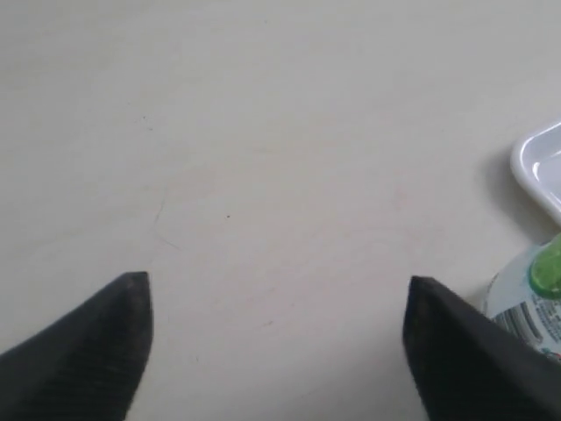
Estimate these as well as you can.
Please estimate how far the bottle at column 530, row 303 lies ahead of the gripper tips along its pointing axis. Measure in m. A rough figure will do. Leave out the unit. 0.05
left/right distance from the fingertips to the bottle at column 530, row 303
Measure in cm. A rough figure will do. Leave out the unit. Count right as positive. +10
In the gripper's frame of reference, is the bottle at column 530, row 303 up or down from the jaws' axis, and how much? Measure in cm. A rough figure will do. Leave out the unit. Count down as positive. +3
